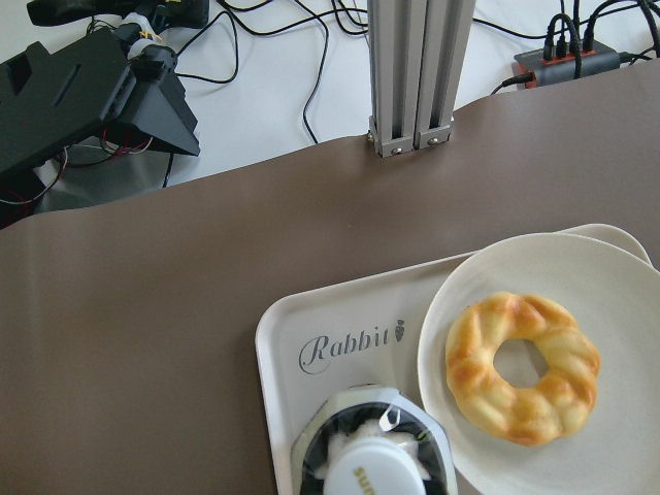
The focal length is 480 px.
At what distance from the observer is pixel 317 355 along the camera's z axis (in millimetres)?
373

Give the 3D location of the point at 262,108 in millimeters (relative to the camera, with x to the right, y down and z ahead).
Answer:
(-85, -170, 590)

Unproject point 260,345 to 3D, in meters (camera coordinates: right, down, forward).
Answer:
(-0.055, 0.078, 0.372)

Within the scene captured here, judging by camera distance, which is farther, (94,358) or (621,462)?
(94,358)

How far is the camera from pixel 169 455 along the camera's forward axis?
14.28 inches

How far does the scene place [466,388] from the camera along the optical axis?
327mm

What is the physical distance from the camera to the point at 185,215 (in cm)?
43.0

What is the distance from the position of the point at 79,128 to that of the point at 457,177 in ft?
1.139

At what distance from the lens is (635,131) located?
407 mm

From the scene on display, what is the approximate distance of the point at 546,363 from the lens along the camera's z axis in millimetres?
340

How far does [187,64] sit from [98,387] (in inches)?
16.70

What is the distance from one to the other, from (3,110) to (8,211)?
12.2 centimetres

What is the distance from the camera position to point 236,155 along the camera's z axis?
57.1 cm

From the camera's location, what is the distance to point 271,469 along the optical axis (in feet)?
1.151

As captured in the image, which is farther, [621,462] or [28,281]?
[28,281]

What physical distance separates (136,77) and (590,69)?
1.550ft

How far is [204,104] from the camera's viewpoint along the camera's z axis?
60.0 cm

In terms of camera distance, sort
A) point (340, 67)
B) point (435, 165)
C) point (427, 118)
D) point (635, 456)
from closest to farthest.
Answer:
1. point (635, 456)
2. point (427, 118)
3. point (435, 165)
4. point (340, 67)

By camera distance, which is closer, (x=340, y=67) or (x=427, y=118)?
(x=427, y=118)

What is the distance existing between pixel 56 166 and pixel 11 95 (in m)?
0.119

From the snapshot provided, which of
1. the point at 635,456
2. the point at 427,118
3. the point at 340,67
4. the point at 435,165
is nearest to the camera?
the point at 635,456

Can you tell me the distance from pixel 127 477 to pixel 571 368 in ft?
1.091

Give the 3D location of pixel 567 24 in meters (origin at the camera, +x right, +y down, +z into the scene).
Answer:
(0.242, -0.228, 0.487)
